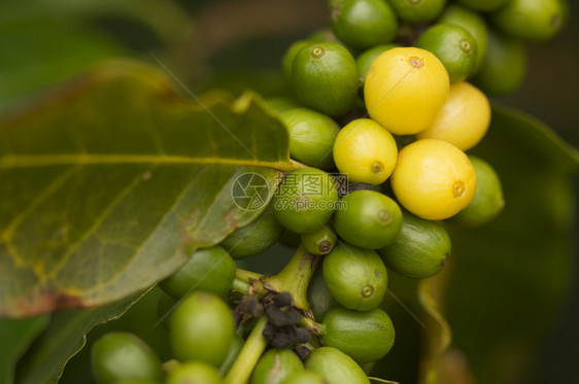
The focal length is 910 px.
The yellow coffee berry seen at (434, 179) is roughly 1.3 centimetres across.
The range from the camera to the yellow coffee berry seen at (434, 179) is 13.9 centimetres.
